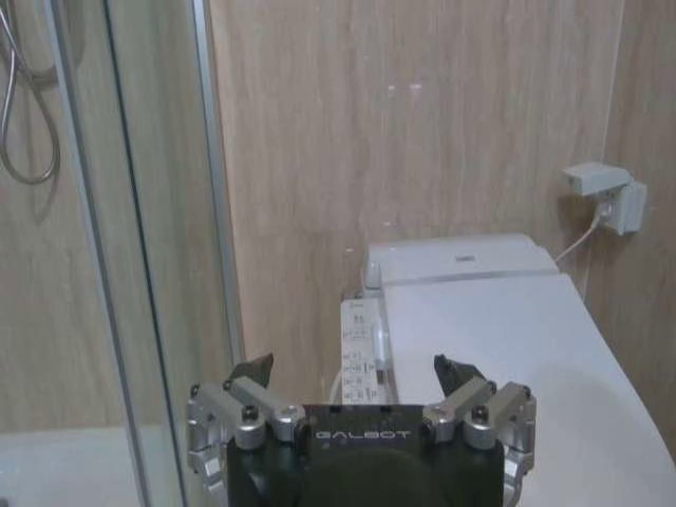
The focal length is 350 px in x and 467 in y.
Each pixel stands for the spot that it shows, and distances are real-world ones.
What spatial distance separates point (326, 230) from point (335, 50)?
1.207 feet

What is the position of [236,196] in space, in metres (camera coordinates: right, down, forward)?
(-0.298, -0.129, 0.990)

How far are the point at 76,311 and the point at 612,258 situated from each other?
1.562 metres

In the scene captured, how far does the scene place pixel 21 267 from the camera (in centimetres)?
100.6

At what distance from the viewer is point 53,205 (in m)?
0.974

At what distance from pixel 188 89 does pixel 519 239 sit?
838 millimetres

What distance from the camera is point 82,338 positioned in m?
1.047

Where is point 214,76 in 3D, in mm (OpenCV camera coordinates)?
(-331, -360, 913)

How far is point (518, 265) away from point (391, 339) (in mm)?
317

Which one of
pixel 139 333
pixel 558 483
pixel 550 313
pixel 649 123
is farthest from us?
pixel 649 123

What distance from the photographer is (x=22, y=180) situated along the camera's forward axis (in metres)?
0.953

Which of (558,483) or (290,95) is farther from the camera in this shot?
(290,95)

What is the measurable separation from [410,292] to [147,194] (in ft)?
1.815

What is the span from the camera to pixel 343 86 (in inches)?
36.47

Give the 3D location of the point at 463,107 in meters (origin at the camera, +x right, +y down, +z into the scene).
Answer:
(0.337, -0.304, 0.926)

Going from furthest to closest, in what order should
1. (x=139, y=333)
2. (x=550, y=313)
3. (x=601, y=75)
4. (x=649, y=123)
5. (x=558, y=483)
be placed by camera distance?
(x=601, y=75)
(x=649, y=123)
(x=139, y=333)
(x=550, y=313)
(x=558, y=483)

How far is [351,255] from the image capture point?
1.007 metres

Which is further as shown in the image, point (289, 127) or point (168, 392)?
point (289, 127)

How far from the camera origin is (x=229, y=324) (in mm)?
1021

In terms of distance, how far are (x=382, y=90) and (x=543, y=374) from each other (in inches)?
25.35

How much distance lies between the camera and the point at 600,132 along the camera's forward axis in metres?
0.940

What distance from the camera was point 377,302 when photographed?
77.4cm

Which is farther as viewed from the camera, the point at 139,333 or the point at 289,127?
the point at 289,127
